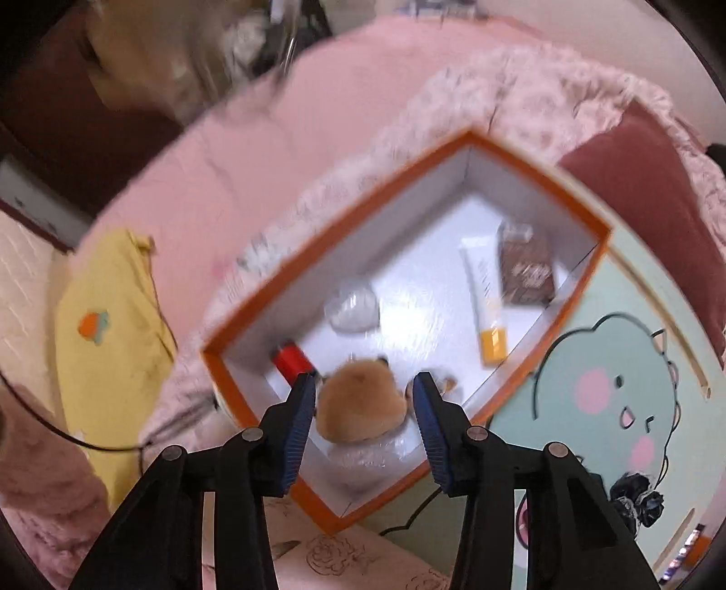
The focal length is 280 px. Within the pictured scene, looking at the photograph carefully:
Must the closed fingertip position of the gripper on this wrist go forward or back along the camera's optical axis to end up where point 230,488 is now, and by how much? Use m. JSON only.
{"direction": "back", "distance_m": 0.077}

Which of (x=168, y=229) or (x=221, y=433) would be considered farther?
(x=168, y=229)

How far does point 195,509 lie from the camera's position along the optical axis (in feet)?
0.174

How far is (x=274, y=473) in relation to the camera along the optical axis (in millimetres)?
64

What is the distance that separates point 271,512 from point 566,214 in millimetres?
284

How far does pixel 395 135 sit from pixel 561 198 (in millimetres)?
252

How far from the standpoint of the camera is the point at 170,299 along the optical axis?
0.407 m

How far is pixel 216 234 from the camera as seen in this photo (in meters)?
0.431

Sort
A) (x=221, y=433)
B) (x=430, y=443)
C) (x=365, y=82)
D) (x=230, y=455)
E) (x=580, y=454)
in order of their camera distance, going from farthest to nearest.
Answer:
(x=365, y=82) → (x=221, y=433) → (x=580, y=454) → (x=430, y=443) → (x=230, y=455)

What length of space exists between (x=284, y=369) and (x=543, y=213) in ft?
0.690

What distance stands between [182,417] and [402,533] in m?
0.223

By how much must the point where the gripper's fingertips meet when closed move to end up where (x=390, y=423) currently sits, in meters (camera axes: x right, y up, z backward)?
(0.014, -0.028, -0.018)

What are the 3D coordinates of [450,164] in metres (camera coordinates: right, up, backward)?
(0.061, 0.102, -0.172)

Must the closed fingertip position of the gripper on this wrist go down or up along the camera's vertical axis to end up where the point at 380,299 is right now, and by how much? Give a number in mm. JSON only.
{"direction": "up", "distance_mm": 42}

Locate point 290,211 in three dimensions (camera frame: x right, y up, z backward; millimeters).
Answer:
(-81, 106, -286)

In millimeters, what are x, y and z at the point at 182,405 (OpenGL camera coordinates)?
(-181, -97, -225)

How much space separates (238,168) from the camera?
1.552 feet

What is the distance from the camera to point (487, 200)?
7.80 inches

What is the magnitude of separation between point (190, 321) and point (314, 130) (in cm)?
42.6

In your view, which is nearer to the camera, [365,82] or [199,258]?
[199,258]

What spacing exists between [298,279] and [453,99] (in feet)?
1.606

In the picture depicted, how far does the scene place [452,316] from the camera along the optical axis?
180 mm

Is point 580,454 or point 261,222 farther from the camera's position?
point 261,222

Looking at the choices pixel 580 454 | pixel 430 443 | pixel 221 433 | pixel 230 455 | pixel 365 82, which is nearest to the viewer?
pixel 230 455

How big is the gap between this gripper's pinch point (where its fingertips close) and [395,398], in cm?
3.0

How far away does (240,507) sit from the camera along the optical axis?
0.047 m

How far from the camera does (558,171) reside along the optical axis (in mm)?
205
